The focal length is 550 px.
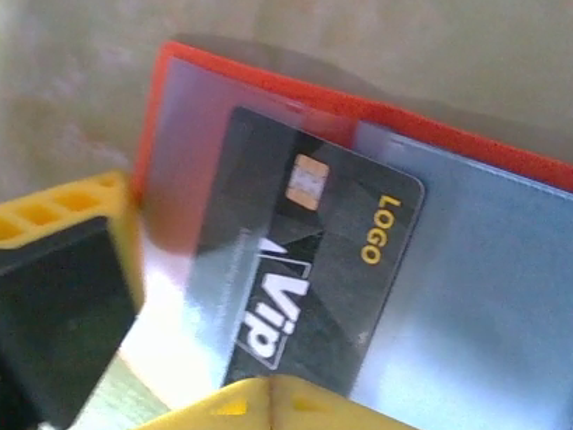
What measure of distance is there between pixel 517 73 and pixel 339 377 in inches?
3.09

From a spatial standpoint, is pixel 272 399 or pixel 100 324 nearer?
pixel 272 399

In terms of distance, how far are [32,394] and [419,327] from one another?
9.1 centimetres

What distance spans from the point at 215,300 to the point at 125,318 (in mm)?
25

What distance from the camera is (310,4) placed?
0.134 meters

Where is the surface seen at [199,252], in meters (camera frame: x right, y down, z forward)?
(-0.025, 0.011, 0.155)

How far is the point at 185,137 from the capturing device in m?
0.156

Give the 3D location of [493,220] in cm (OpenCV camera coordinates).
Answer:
(4.0, 0.1, 10.9)

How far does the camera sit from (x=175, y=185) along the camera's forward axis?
159mm

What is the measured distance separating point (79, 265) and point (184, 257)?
40 millimetres

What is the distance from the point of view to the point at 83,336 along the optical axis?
0.133 metres

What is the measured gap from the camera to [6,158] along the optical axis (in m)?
0.214

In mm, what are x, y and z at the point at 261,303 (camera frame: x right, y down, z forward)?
(-7, 23, 142)

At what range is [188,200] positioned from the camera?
0.156 m

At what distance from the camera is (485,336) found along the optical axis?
0.371ft

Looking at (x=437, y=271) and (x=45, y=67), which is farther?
(x=45, y=67)

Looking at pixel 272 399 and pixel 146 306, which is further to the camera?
pixel 146 306

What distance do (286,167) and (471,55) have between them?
0.159 feet

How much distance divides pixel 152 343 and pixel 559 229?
0.124 metres

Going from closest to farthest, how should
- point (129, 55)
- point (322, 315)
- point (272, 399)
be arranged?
point (272, 399)
point (322, 315)
point (129, 55)

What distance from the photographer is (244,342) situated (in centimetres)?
14.7

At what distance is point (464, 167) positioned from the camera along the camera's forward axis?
4.34 inches

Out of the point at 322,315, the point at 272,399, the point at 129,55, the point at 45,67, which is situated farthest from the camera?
the point at 45,67
